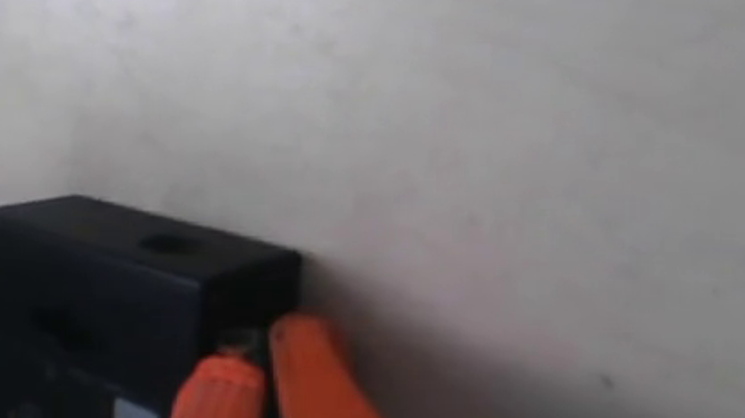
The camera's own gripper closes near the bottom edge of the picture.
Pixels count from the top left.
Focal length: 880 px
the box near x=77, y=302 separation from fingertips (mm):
31
